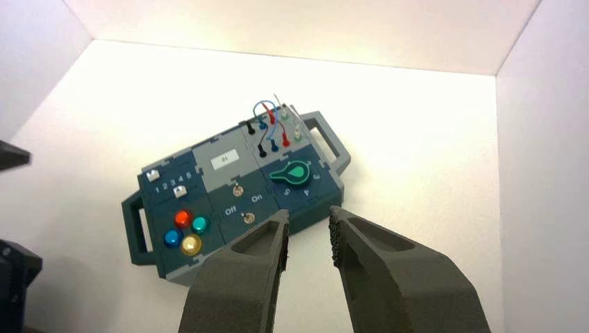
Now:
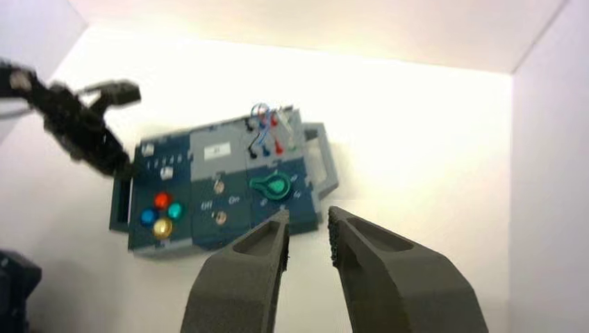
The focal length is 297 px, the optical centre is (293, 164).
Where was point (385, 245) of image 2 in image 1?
on the gripper
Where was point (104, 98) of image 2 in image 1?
moved
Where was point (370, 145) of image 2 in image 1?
[368, 135]
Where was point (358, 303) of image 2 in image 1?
on the gripper
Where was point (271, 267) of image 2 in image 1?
on the gripper
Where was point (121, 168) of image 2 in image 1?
moved
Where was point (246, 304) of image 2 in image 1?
on the gripper
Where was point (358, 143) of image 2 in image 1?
[356, 133]
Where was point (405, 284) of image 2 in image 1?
on the gripper
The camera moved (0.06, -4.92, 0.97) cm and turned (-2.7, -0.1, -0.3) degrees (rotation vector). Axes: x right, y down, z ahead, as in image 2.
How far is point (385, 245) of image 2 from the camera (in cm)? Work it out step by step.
Match in image 1: it moves with the camera, so can't triangulate
Depth by eye ≈ 9.3 cm
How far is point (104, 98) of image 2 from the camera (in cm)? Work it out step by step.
Match in image 1: it moved, so can't triangulate
Depth by eye ≈ 44.9 cm
